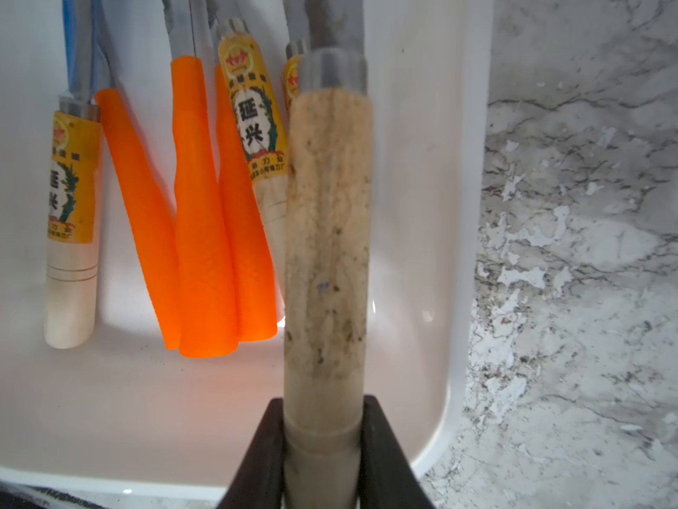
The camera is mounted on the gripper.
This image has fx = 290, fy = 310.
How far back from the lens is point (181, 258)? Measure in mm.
~142 mm
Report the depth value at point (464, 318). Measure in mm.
~108 mm
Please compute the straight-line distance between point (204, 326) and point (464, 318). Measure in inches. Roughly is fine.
~5 in
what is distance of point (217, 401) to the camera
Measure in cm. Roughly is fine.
~16 cm
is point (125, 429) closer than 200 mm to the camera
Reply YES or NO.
YES
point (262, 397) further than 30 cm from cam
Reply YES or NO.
NO
